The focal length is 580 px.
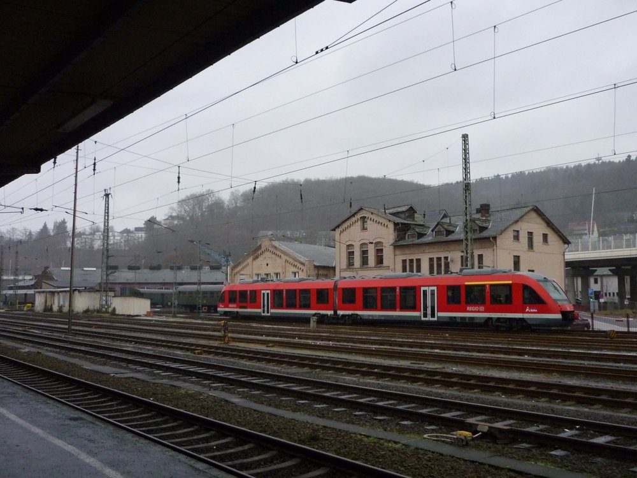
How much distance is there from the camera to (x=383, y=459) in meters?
7.15

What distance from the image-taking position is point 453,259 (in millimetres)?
46844

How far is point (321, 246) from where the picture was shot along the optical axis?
225 ft

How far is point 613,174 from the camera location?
220 ft

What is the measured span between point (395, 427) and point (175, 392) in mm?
5290

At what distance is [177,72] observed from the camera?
9.47 meters

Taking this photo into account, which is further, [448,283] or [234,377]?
[448,283]

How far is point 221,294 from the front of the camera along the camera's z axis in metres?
45.1

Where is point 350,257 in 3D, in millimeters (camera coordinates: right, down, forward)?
(2955, 1701, 54344)

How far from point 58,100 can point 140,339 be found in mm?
16314

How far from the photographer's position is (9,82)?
1003 cm

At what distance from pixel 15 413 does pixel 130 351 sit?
10262 millimetres

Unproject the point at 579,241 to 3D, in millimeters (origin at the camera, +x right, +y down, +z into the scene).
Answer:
(25779, 283, 57312)

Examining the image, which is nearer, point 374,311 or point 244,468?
point 244,468

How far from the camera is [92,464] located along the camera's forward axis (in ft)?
22.7

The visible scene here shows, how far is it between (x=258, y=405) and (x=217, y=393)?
171cm

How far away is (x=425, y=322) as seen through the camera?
1208 inches

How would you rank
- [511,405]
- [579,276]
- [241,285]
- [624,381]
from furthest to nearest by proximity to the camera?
[579,276], [241,285], [624,381], [511,405]

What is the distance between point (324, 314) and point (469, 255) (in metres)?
10.5

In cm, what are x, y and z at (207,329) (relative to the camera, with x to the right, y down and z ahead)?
(-608, 500, 3192)

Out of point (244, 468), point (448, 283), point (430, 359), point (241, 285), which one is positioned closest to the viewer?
point (244, 468)

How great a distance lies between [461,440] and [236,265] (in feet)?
192
